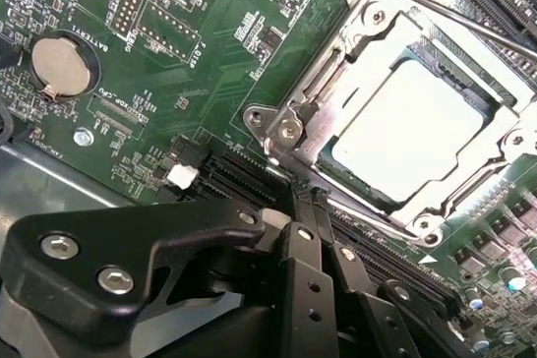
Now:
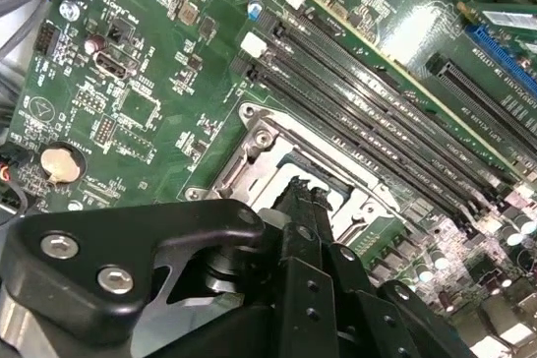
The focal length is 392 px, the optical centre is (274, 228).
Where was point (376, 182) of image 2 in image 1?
[529, 98]
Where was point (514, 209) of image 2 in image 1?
out of view
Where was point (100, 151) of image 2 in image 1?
[121, 47]
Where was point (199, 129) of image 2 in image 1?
[273, 7]
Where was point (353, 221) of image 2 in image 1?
[487, 160]
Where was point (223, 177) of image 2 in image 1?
[306, 85]
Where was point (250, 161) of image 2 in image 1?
[350, 58]
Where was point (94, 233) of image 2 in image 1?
on the gripper
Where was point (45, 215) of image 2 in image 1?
on the gripper
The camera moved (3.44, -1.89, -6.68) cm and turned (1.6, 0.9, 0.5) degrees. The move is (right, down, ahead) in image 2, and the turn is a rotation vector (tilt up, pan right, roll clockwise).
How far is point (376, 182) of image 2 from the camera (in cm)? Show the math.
In image 1: (529, 98)
Lens distortion: small
Corrected for the turn = (529, 98) rotated by (-1.6, -0.9, -0.5) degrees = (517, 109)
Shift in x = 517 − 376 = 141 px
Pixels from centre = 517 − 274 = 243 px
Depth = (focal length × move right − pixels from centre × move ahead) ÷ shift = (392 × 3.44 − 243 × (-6.68)) ÷ 141 = (1348.48 − (-1623.24)) ÷ 141 = 2971.72 ÷ 141 = 21.1 cm
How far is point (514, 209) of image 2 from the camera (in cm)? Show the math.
In image 1: out of view, so can't triangulate
Estimated depth ≈ 19.3 cm
